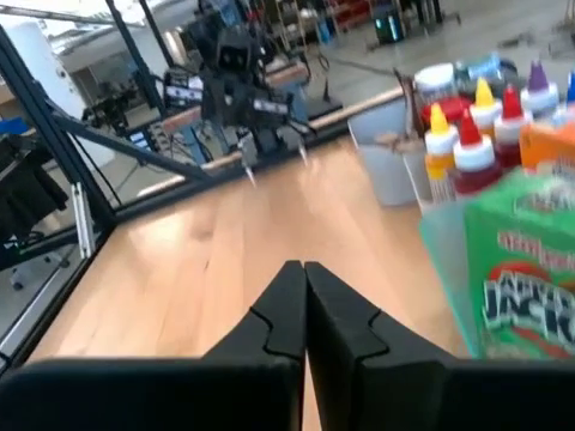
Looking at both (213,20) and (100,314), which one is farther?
(213,20)

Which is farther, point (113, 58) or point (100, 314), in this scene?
point (113, 58)

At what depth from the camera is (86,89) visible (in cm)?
424.5

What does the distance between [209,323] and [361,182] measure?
0.28 meters

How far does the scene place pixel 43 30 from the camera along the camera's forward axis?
395.0 centimetres

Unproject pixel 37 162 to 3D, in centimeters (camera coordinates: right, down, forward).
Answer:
(-51.4, -11.0, 77.0)

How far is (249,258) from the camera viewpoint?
472mm

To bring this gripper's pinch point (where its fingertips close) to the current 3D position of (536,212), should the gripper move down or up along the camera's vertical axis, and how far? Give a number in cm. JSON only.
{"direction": "up", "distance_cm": 1.9}

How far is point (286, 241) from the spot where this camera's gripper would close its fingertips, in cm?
36.7

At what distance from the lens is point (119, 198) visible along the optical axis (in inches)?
34.06

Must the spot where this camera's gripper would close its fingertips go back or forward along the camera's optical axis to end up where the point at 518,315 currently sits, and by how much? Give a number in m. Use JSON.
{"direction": "forward", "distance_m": 0.086}

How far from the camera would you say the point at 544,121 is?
0.23 metres

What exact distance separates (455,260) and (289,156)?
0.51 m

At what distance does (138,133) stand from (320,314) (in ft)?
6.96

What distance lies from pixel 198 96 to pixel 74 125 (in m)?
0.28

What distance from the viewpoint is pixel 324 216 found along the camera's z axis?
0.50 m

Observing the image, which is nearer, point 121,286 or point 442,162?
point 442,162

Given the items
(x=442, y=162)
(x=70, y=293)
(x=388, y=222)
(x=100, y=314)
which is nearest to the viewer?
(x=442, y=162)

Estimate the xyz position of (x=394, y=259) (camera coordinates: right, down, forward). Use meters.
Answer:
(0.101, 0.042, 0.375)

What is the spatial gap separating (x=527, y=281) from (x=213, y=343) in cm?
26.8

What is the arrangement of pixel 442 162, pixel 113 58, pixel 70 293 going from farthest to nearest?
pixel 113 58 → pixel 70 293 → pixel 442 162

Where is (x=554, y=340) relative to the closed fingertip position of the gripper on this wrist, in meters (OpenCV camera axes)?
(0.117, 0.039, 0.073)

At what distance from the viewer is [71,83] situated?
4.16m

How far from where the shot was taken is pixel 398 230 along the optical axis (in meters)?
0.41

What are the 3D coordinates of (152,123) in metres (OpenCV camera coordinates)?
(-0.721, -0.489, 2.037)

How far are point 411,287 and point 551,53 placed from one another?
361.2 cm

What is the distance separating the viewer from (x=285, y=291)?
0.08 meters
